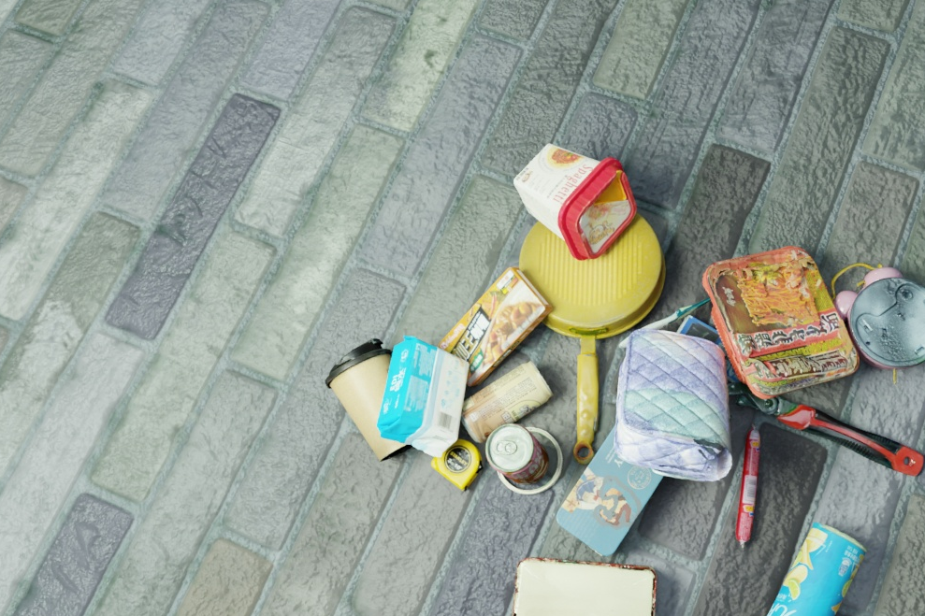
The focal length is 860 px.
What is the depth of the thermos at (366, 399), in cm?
110.4
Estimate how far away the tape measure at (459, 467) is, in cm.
110.1
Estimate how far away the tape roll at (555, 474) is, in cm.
110.4
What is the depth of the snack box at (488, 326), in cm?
111.9
